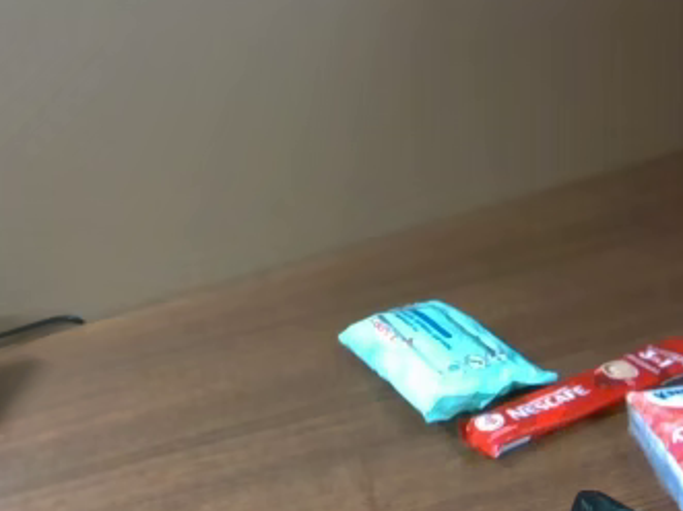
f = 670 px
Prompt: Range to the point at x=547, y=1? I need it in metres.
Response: 0.607 m

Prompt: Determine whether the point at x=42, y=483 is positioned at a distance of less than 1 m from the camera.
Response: yep

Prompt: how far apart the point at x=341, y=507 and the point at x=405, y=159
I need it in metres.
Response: 0.362 m

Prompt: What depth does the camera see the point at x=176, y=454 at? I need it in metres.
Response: 0.409 m

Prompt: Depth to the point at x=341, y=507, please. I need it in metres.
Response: 0.347 m

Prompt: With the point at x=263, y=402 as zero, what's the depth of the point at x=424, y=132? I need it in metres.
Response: 0.182 m

